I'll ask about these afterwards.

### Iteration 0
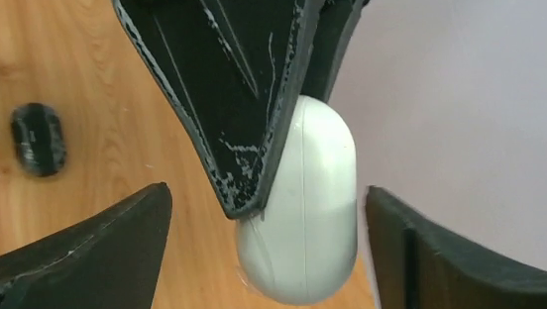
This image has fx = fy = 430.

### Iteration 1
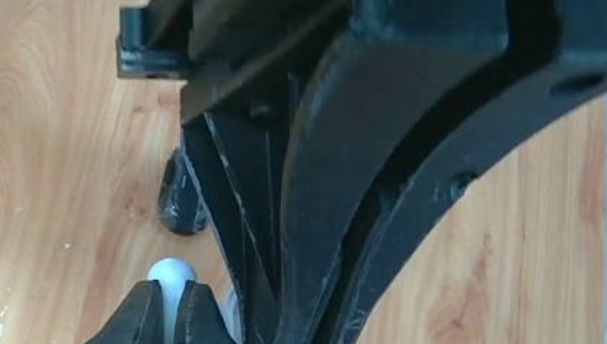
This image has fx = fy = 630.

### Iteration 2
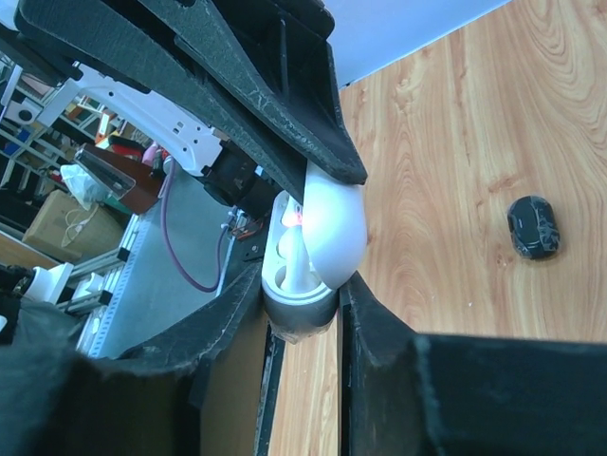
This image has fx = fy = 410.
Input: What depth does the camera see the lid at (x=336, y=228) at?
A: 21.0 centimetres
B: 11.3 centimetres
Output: B
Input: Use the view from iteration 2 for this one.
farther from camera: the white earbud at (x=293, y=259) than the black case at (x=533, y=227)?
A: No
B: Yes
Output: A
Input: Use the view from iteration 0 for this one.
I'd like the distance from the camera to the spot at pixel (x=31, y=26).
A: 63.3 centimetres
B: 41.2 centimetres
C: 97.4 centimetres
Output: B
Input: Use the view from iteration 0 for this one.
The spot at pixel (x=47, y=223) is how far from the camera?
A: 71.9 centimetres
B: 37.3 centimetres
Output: B
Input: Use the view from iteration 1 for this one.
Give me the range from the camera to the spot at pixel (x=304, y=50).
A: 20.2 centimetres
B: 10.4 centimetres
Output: B
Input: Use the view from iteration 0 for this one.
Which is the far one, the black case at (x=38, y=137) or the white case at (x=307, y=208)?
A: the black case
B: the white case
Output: A
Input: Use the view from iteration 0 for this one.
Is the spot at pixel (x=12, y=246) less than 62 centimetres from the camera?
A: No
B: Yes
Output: B
